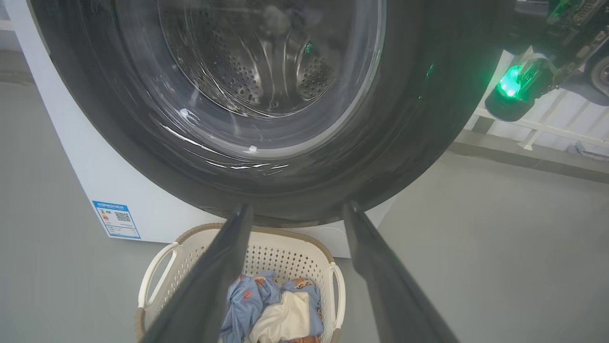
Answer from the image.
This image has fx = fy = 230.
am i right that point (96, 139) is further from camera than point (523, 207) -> No
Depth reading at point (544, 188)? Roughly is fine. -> 1165mm.
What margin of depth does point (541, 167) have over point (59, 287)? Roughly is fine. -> I'd say 880mm.
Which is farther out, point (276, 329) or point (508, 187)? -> Looks like point (508, 187).
